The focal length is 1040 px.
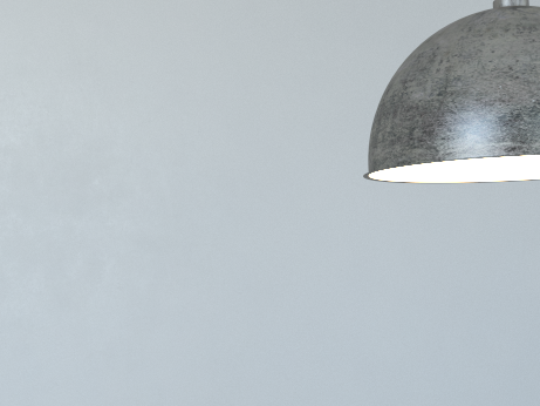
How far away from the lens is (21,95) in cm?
455

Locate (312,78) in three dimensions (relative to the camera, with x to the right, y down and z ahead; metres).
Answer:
(0.22, -0.64, 5.43)

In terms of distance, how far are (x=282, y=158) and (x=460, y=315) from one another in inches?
58.7

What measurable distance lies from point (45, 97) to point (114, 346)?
3.67 ft

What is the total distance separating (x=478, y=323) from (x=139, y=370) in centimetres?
219

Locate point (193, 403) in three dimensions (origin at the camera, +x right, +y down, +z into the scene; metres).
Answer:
(-0.36, 0.94, 4.90)

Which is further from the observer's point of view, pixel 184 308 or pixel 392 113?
pixel 184 308

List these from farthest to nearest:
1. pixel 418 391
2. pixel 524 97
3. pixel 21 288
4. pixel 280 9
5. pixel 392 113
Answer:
pixel 418 391 → pixel 280 9 → pixel 21 288 → pixel 392 113 → pixel 524 97

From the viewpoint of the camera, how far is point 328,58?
5.50 metres

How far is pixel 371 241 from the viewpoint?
18.3ft

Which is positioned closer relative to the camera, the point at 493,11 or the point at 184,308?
the point at 493,11

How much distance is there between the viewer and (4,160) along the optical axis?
14.7 feet

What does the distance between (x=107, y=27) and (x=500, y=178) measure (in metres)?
2.90

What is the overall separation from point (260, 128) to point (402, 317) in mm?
1334

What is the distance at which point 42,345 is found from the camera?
451cm

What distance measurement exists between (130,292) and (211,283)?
1.39 feet

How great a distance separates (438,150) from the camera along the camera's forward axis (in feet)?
5.80

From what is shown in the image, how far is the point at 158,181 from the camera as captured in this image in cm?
488

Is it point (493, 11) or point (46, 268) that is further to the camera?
point (46, 268)

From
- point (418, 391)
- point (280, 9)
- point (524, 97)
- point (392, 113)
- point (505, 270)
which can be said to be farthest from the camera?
point (505, 270)

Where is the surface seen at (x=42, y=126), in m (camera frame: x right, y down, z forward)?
(-0.96, -0.32, 4.59)

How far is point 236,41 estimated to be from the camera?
5181 millimetres

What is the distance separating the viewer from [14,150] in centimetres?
451
